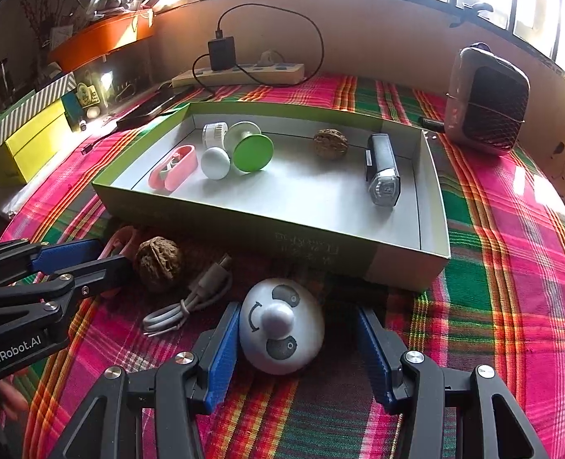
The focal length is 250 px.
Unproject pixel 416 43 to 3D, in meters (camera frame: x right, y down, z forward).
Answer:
(0.252, -0.370, 0.342)

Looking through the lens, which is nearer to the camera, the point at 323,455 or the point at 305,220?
the point at 323,455

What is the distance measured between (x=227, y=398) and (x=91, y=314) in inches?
4.16

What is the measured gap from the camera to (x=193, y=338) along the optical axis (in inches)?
4.59

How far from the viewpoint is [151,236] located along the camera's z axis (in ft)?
0.536

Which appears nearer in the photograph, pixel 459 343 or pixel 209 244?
pixel 459 343

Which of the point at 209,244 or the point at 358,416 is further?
the point at 209,244

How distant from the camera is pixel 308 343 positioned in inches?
3.98

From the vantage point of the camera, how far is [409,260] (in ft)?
0.359

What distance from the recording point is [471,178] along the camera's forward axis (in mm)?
202

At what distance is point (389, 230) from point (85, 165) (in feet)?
1.193

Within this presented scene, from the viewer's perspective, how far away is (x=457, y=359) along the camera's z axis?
0.098 meters

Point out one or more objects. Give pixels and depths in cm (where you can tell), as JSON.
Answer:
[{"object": "white panda-faced dome", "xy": [281, 326], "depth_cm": 9.7}, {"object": "walnut", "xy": [158, 263], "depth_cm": 11.5}, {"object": "coiled white cable", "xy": [191, 302]}, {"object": "green box", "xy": [215, 224], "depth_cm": 13.6}]

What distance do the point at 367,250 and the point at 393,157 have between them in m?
0.092

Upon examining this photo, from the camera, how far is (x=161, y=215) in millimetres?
149

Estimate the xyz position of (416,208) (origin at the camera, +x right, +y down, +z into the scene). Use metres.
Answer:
(0.099, -0.017, 0.171)

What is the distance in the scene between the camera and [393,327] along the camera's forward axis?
0.116 meters

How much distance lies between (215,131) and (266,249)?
0.427ft
